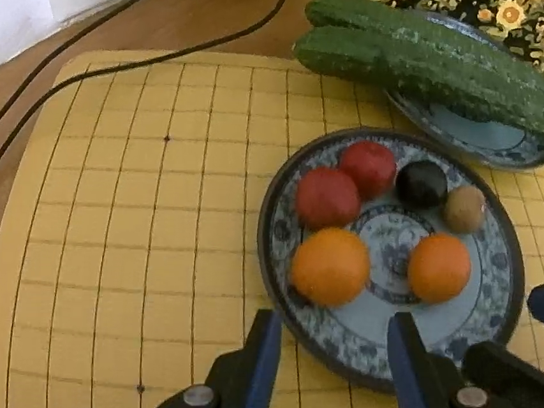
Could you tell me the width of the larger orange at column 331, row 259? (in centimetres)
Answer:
Something like 3.2 cm.
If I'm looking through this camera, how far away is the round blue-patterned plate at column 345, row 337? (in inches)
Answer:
About 6.8 in.
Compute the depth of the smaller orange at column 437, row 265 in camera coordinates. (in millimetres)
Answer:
I'd estimate 176 mm.
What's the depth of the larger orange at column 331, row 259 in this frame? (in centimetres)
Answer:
Depth: 16.0 cm.
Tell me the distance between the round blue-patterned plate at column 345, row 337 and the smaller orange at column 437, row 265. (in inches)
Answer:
About 2.1 in, straight-line.
